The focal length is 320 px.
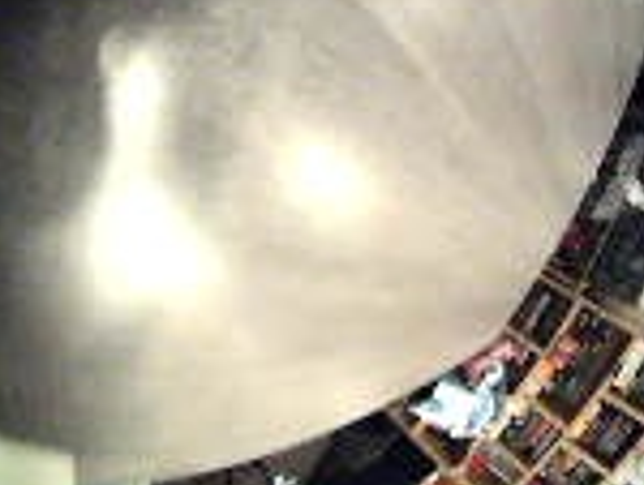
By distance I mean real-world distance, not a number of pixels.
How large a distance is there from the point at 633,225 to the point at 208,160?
205.6 centimetres

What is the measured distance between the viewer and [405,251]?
0.688ft

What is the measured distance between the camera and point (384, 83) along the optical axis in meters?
0.132

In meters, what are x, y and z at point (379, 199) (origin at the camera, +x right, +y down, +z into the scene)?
(0.031, -0.023, 0.170)

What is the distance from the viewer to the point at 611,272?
1.356 meters

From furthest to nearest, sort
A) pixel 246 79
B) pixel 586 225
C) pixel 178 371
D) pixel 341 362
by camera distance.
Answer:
pixel 586 225
pixel 341 362
pixel 178 371
pixel 246 79

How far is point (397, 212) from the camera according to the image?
18.4cm

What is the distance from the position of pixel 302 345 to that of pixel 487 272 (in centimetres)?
22.5

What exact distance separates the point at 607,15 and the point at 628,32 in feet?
0.482

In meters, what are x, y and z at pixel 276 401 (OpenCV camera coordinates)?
(-0.034, 0.110, 0.221)

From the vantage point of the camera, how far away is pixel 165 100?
0.315 feet

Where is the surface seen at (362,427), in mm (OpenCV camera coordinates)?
(200, 1144, 1884)

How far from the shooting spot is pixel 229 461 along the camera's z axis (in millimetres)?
234

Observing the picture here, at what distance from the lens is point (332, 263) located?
17.8cm

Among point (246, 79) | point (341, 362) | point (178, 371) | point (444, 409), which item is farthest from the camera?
point (444, 409)

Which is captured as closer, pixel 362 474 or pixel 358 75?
pixel 358 75

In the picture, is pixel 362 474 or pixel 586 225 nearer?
pixel 586 225

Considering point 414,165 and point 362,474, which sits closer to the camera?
point 414,165

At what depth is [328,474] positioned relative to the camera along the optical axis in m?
2.435

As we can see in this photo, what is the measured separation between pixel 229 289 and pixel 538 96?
264 millimetres

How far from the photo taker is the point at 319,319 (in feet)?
0.651

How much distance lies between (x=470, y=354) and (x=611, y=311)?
1617 millimetres

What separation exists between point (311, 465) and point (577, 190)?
109.40 inches
